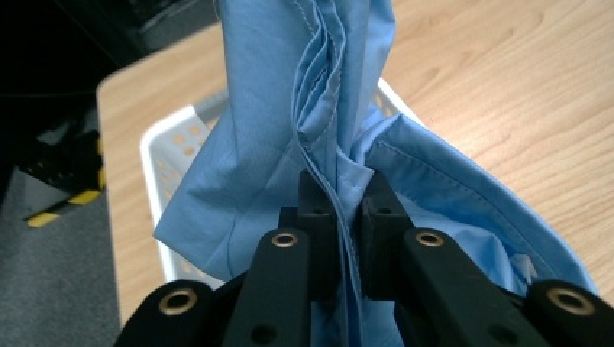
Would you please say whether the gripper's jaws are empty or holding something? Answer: Holding something
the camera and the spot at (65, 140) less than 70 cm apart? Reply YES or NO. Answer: NO
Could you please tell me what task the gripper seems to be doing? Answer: Lifting or placing fabric at a basket
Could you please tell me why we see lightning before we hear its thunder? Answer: Light travels through air much faster than sound does, so the flash reaches us first.
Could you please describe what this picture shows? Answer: A black two-jawed gripper pinches a light blue cloth over a white plastic basket on a wooden table, with a grey floor and a yellow-and-black striped marking visible to the left.
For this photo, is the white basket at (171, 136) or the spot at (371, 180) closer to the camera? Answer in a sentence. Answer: Of the spot at (371, 180) and the white basket at (171, 136), the one nearer the lens is the spot at (371, 180).
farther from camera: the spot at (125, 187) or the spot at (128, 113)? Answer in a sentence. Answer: Of the spot at (125, 187) and the spot at (128, 113), the more distant from the viewpoint is the spot at (128, 113).
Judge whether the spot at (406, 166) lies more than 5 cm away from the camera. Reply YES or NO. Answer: YES
